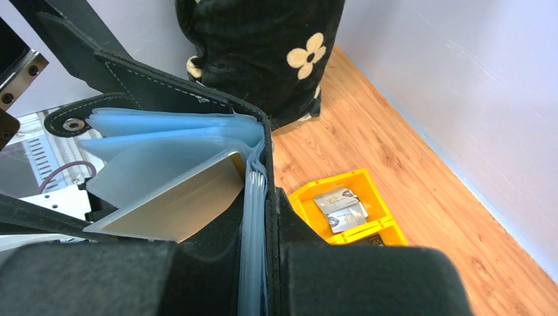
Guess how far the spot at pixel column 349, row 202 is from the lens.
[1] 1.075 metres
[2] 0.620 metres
2
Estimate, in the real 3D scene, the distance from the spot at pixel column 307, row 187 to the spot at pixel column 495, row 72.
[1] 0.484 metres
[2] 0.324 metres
1
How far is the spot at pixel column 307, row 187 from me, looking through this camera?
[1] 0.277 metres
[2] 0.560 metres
2
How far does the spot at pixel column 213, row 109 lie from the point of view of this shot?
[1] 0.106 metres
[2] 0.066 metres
1
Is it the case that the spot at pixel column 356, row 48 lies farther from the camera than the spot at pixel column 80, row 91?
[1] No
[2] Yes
2
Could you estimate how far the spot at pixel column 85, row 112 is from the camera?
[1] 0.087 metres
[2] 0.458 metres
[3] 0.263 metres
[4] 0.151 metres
4
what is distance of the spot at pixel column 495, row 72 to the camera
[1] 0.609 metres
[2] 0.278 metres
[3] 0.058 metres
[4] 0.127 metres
1
